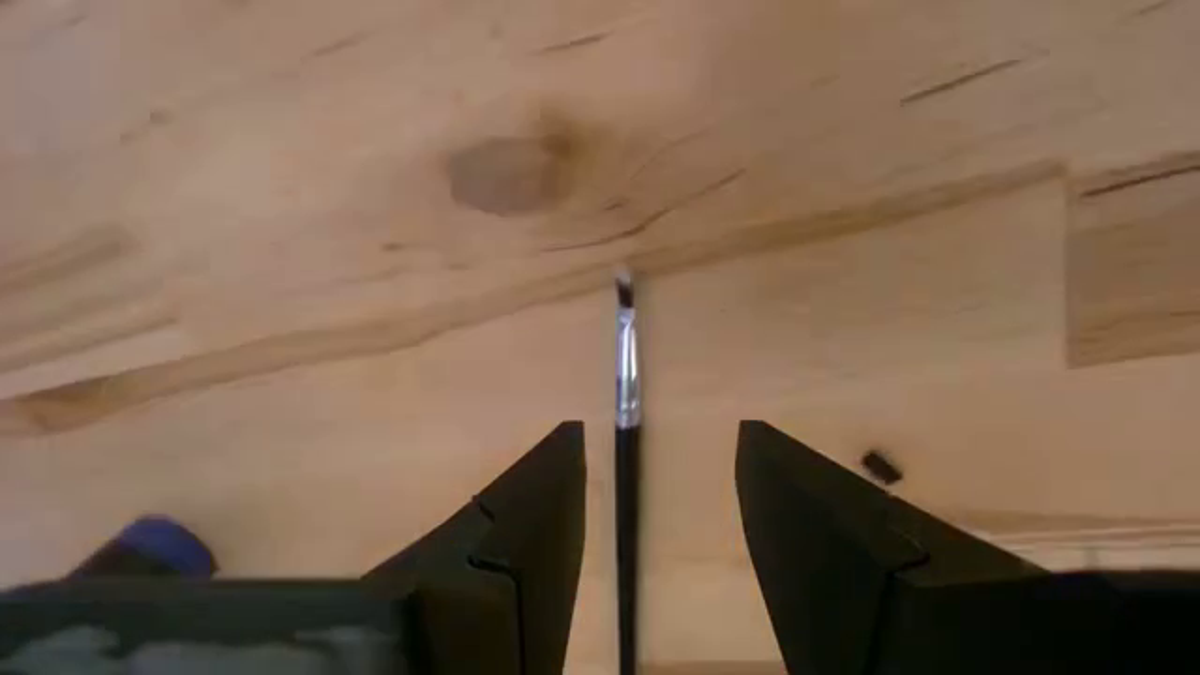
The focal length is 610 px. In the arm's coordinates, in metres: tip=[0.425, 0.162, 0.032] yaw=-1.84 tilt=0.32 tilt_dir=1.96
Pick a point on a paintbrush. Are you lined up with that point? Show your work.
Paintbrush: at (625, 422)
Going straight down, the gripper lands at: (698, 344)
Error right in the image ≈ -0.016 m
Error up in the image ≈ -0.023 m
Image right, in the arm's axes = (cos(yaw), sin(yaw)) = (cos(-1.84), sin(-1.84)) = (-0.266, -0.964)
Image up, in the arm's axes = (-sin(yaw), cos(yaw)) = (0.964, -0.266)
Move = error right × image right + error up × image up = -0.016 × (-0.266, -0.964) + (-0.023) × (0.964, -0.266) = (-0.018, 0.022) m
Goal = tip + move = (0.425, 0.162) + (-0.018, 0.022) = (0.407, 0.184) m
Length of the move = √((-0.018)² + 0.022²) = 0.028 m
Lined up (within 0.02 m)? 0.028 ≥ 0.02, so no
